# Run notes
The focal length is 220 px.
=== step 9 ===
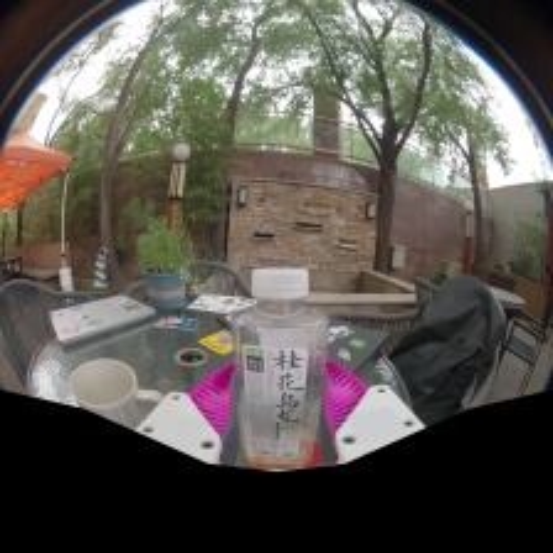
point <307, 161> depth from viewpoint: 3.0 metres
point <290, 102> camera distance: 2.6 metres
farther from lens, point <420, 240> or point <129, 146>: point <420, 240>
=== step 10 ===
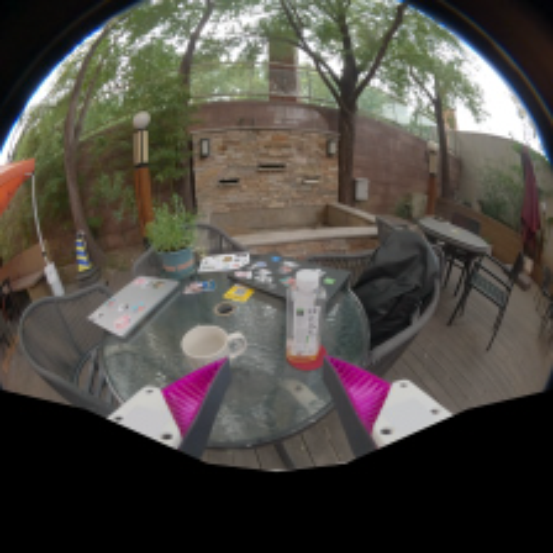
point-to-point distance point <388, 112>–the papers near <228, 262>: 4.6 metres
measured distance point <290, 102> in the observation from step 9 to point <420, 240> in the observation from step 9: 3.4 metres
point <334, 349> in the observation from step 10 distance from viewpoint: 0.4 metres
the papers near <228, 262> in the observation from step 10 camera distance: 0.8 metres
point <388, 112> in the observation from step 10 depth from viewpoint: 2.9 metres
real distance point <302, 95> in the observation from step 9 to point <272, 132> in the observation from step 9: 0.9 metres
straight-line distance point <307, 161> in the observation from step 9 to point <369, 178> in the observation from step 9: 1.1 metres
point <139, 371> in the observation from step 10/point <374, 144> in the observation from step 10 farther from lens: point <374, 144> in the observation from step 10
